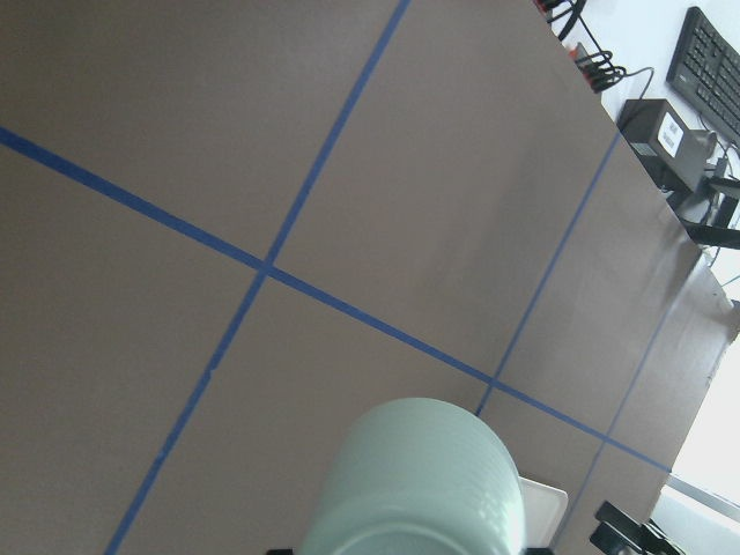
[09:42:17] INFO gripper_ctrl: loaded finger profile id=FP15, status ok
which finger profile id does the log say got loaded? the log says finger profile FP15 was loaded.
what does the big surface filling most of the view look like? it's a flat, plain grey-brown surface with blue lines crossing it in a grid.
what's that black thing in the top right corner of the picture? a computer keyboard
Give me the range from the camera to the table @ x=232, y=174. 17.3 inches.
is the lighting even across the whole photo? no, the left side is dim and brownish while the right side is much brighter.
